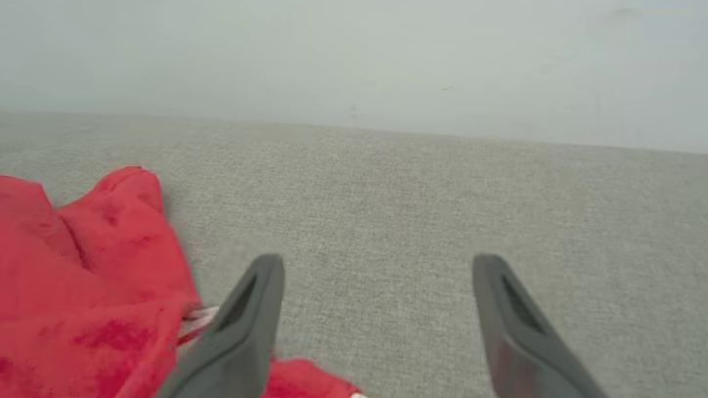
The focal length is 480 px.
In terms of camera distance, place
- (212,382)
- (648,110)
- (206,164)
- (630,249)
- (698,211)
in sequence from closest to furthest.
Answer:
(212,382)
(630,249)
(698,211)
(206,164)
(648,110)

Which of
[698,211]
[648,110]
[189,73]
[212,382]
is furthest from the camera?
[189,73]

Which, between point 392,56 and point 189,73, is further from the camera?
point 189,73

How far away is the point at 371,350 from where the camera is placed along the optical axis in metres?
0.21

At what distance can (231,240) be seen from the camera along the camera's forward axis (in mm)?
275

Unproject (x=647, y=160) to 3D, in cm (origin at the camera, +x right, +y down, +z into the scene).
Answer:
(22.7, -3.0, 36.0)

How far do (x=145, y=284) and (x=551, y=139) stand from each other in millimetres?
467

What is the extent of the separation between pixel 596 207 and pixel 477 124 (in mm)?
276

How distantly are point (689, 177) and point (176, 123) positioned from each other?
41.5cm

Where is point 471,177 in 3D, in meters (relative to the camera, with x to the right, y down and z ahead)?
(0.082, -0.015, 0.331)

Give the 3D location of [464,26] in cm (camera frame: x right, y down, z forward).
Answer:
(11.5, -17.8, 50.4)

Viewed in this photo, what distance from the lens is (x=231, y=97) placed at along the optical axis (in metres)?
0.61

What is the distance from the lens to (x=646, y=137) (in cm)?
52.0

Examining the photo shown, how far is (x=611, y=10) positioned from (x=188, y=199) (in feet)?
1.41

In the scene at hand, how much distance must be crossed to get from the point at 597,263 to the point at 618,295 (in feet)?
0.08

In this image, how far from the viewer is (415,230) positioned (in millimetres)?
276

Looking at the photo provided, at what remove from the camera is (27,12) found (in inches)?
23.76

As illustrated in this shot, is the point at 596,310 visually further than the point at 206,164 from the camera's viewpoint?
No

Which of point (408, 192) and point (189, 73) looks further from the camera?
point (189, 73)

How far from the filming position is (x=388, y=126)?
58.3 cm

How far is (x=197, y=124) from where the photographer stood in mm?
432

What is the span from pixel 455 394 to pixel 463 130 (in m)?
0.42

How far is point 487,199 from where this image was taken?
0.997 feet
